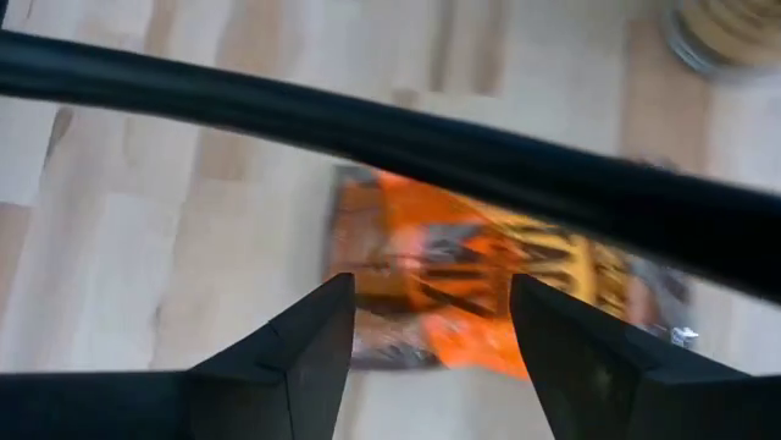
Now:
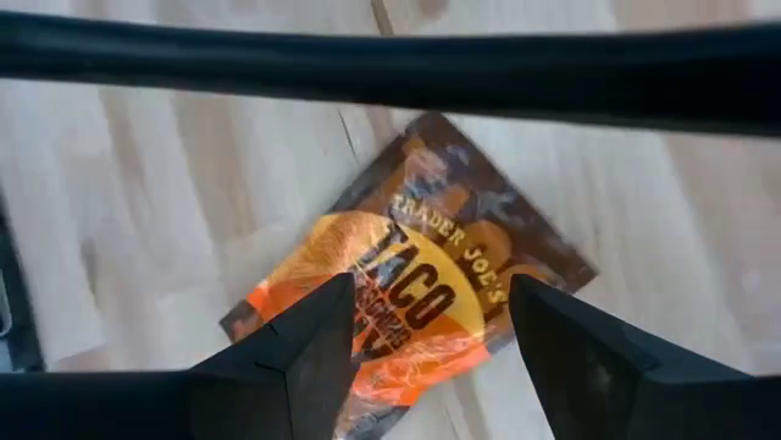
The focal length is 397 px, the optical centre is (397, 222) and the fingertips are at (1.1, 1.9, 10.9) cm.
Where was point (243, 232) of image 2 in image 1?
[226, 178]
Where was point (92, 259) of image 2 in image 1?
[66, 121]
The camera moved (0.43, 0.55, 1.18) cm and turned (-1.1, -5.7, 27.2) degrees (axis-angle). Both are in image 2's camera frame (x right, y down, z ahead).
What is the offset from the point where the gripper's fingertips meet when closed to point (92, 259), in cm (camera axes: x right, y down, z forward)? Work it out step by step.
In image 1: (66, 121)
Lens distortion: small
With the camera's turn undone = (66, 121) rotated by (1.1, 5.7, -27.2) degrees = (117, 263)
Parallax in x = 117 - 92 = 25 px
Pixels from centre = 117 - 397 = -280 px
Depth = (focal length · move right - pixels from centre · move ahead) / parallax = (397 · 0.43 - (-280) · 1.18) / 25 = (170.71 - (-330.4)) / 25 = 501.11 / 25 = 20.0 cm
Right of the camera ≈ -15.6 cm
Down from the camera ≈ 1.9 cm
From the fingertips = (right, down, depth) - fingertips = (-15.6, 1.9, 20.0) - (1.1, 1.9, 10.9) = (-16.7, 0.0, 9.1) cm
Would closing now pinch that exact spot? no
